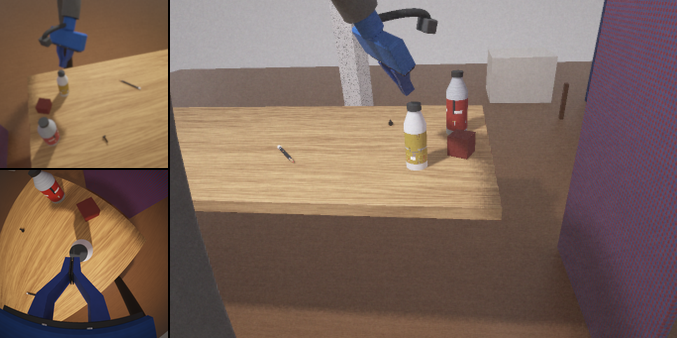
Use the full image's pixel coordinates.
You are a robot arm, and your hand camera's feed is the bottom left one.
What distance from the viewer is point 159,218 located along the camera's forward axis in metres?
0.74

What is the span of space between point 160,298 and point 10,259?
194.3 cm

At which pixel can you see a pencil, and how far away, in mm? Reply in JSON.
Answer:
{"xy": [30, 293], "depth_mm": 328}

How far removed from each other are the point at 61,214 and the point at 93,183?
68.4 centimetres

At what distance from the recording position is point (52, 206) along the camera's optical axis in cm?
26.5

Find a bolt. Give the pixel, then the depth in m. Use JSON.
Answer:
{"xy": [22, 230], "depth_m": 0.279}

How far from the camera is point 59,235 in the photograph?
0.28m

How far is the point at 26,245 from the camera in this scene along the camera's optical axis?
299mm

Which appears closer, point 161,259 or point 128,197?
point 128,197

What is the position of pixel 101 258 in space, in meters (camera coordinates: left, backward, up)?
(-0.058, -0.277, -0.014)

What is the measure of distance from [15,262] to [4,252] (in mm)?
123

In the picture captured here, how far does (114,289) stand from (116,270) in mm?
808

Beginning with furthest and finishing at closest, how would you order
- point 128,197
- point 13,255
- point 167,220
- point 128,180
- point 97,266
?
point 167,220 > point 128,197 > point 128,180 > point 13,255 > point 97,266

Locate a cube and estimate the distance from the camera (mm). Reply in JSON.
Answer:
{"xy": [88, 208], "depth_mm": 209}

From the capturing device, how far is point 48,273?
1.002 ft

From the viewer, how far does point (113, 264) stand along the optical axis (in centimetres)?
27.6

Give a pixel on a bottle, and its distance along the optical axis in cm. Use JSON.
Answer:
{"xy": [81, 249], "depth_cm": 13.5}

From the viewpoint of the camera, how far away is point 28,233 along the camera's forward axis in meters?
0.29

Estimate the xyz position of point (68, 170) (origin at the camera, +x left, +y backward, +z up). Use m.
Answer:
(0.200, -0.753, 1.161)

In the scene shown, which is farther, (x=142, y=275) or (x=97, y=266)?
(x=142, y=275)

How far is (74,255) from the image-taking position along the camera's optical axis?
0.14 m
